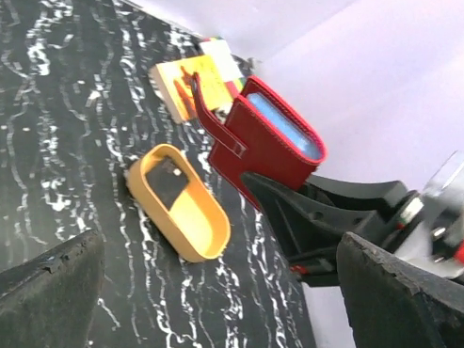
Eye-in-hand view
axial distance tip to the red card holder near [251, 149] - 5 inches.
the red card holder left-right relation to gripper - Right.
